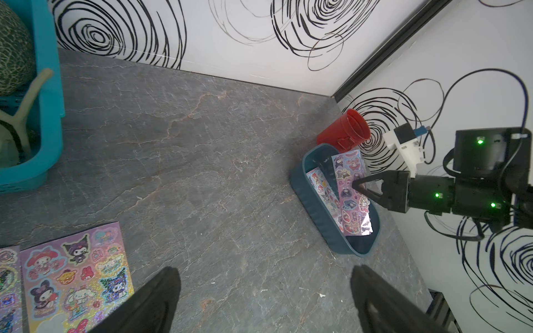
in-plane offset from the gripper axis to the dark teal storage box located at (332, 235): right by 14.7 cm; down by 21.5 cm
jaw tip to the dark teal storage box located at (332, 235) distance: 35.3 cm
